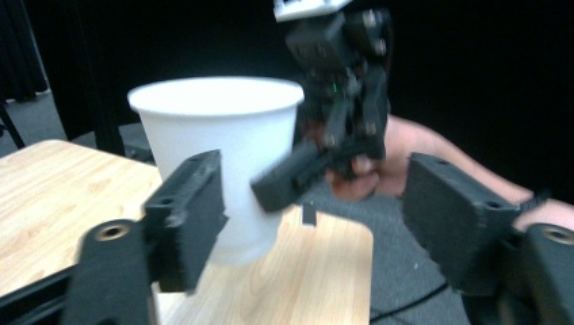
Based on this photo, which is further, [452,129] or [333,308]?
[452,129]

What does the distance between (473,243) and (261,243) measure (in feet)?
0.389

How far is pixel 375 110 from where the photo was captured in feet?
0.567

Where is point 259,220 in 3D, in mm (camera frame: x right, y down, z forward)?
(-15, 31, 158)

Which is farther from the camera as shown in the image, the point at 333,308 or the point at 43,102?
the point at 43,102

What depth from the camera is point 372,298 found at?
3.587 feet

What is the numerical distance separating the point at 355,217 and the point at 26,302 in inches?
58.41

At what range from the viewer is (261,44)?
118.2 cm

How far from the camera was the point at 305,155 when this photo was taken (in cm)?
15.4

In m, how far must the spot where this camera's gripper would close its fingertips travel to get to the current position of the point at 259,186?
0.038

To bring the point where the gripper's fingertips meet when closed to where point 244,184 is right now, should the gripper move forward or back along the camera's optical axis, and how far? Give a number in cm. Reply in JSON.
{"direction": "forward", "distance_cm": 3.1}

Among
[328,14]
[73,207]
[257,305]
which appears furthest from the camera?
[73,207]

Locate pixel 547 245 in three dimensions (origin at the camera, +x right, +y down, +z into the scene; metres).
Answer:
(0.052, 0.016, 0.058)

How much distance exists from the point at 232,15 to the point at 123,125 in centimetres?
89.1

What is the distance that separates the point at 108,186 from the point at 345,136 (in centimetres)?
42.6

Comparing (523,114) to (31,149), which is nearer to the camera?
(31,149)

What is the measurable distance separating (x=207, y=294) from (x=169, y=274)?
283 mm

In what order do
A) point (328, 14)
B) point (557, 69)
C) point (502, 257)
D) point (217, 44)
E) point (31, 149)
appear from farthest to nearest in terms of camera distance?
point (217, 44) > point (557, 69) > point (31, 149) > point (328, 14) > point (502, 257)

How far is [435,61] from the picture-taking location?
41.03 inches

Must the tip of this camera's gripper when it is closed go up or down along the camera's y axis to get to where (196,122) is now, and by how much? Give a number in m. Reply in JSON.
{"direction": "up", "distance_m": 0.025}

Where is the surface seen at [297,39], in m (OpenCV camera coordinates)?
(0.007, -0.081, 0.193)

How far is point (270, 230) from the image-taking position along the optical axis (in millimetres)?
169

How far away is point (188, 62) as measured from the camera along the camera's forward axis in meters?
1.328

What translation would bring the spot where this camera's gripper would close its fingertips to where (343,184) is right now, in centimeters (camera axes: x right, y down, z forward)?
(3.7, 1.1, 13.3)

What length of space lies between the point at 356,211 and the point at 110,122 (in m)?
1.272

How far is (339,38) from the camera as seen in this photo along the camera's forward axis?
177 millimetres

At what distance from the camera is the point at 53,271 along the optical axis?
1.056 ft
